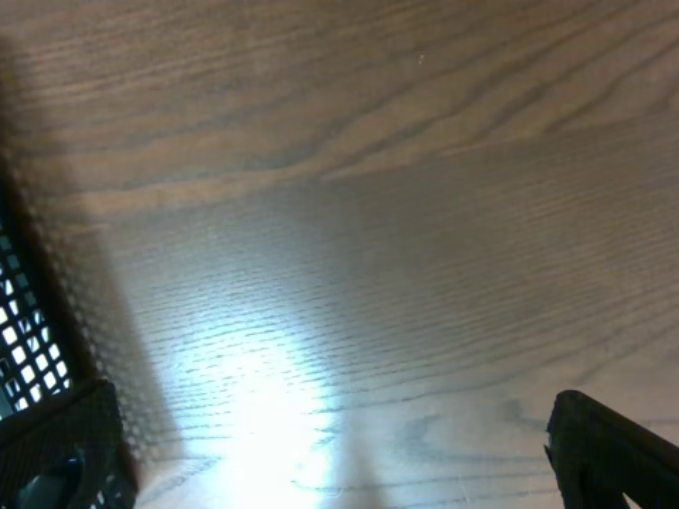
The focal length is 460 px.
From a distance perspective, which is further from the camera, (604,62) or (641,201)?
(641,201)

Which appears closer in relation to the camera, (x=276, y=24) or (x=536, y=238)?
(x=276, y=24)

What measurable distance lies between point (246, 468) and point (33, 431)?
0.967 ft

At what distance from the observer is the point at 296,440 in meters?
0.333

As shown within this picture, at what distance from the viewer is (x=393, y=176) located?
11.50 inches

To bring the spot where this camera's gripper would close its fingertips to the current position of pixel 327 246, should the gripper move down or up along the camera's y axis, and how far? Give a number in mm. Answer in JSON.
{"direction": "up", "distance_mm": 40}

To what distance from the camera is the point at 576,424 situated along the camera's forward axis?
0.282ft

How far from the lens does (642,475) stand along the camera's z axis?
0.069m

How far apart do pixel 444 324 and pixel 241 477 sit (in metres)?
0.188

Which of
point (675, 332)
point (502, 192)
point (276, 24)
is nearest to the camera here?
point (276, 24)

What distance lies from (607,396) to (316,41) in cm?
31.5

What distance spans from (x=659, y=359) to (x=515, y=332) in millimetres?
108

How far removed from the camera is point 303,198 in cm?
29.3

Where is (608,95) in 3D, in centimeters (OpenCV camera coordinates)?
(16.7, -9.9, 28.5)

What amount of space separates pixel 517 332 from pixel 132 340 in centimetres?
26.5

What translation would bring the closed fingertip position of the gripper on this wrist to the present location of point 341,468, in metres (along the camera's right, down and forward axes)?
(0.004, 0.124, 0.245)

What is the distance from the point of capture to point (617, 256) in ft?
1.014

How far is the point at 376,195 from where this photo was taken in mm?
294

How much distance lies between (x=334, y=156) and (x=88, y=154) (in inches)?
6.07

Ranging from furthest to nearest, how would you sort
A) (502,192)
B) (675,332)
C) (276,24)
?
1. (675,332)
2. (502,192)
3. (276,24)

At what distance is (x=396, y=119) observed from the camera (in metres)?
0.284

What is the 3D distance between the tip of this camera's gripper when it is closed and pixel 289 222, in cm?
21.1

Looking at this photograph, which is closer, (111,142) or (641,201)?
(111,142)

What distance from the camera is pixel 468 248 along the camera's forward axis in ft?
0.999

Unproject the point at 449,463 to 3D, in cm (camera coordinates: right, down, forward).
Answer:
(8.1, 15.5, 34.1)

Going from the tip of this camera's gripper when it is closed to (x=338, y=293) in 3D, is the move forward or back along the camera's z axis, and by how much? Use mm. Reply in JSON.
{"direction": "forward", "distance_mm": 213}

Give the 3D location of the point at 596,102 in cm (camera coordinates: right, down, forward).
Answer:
(15.9, -9.4, 28.6)
